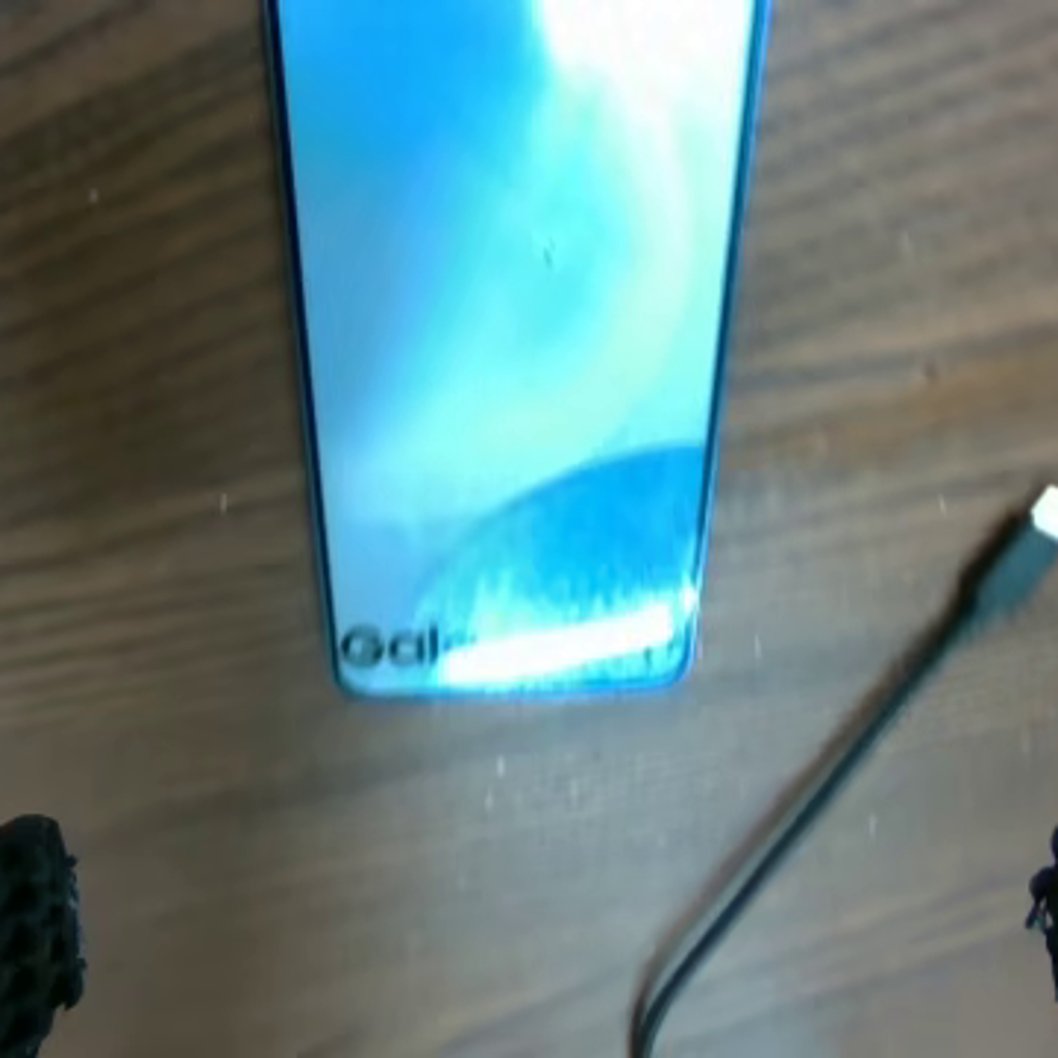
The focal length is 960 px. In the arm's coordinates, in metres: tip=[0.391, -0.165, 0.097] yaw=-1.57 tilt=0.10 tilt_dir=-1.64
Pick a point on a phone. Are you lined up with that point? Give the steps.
Phone: pixel (515, 133)
Going straight down, the gripper lands at: (482, 487)
Gap right in the picture ≈ 0.006 m
Gap up in the picture ≈ 0.061 m
Picture right, in the arm's axes = (cos(yaw), sin(yaw)) = (cos(-1.57), sin(-1.57)) = (0.001, -1.000)
Picture up, in the arm's axes = (-sin(yaw), cos(yaw)) = (1.000, 0.001)
Move = gap right × picture right + gap up × picture up = 0.006 × (0.001, -1.000) + 0.061 × (1.000, 0.001) = (0.061, -0.006) m
New position = tip + move = (0.391, -0.165) + (0.061, -0.006) = (0.452, -0.171) m
Distance to move = √(0.061² + (-0.006)²) = 0.061 m
Lined up (within 0.02 m)? 0.061 ≥ 0.02, so no
